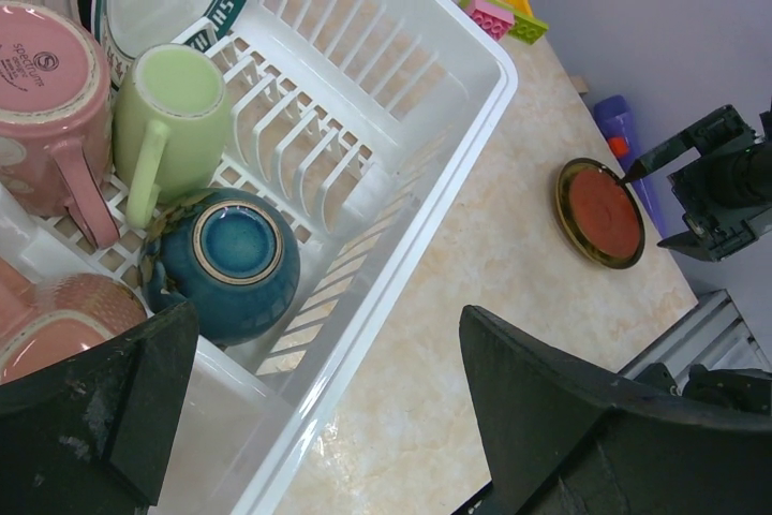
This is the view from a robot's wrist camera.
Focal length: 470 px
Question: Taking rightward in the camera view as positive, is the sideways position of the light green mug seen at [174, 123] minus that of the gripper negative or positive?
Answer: Negative.

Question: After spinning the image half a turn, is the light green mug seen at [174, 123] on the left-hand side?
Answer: No.

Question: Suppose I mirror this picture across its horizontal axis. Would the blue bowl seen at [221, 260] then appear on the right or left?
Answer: Left.

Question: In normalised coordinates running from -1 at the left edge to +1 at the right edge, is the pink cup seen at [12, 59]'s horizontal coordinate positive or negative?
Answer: Negative.

